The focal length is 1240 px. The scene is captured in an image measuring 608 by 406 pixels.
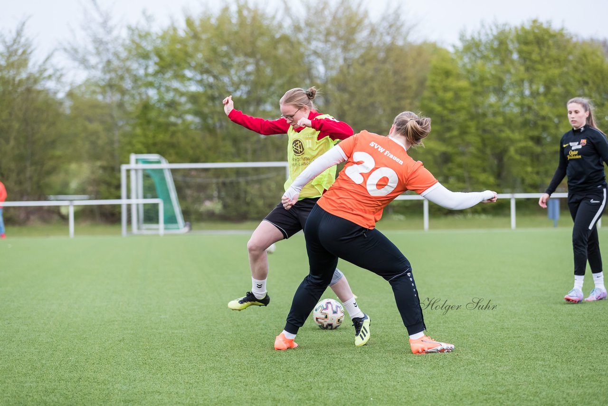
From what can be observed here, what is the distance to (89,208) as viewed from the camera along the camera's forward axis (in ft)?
159

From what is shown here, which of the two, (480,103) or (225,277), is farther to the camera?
(480,103)

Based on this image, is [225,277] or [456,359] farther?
[225,277]

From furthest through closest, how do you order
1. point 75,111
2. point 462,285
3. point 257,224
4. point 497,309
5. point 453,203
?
point 75,111 > point 257,224 > point 462,285 > point 497,309 > point 453,203

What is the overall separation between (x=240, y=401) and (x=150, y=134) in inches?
1749

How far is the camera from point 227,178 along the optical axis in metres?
43.3

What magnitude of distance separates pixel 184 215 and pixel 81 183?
1096cm

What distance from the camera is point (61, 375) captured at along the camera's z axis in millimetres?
7047

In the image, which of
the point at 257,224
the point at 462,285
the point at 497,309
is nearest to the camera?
the point at 497,309

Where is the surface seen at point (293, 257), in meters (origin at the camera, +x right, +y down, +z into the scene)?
(-0.18, 0.97, 22.08)

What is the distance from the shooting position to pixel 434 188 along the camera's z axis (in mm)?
7465

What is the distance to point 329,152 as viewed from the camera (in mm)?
7621

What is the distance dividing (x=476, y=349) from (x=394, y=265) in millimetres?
815

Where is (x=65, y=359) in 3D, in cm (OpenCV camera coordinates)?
(-150, 99, 780)

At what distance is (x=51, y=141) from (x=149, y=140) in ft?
14.1

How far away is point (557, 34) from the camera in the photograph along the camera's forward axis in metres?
51.6

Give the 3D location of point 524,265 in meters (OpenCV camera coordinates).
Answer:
(3.22, 0.92, 18.08)

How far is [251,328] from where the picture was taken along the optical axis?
9.83m

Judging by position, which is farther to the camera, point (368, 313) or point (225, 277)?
point (225, 277)

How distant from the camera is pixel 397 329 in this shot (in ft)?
31.4

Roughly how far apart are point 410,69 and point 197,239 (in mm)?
19977

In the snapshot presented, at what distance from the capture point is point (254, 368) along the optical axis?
287 inches

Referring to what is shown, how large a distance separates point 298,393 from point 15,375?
1.81 metres
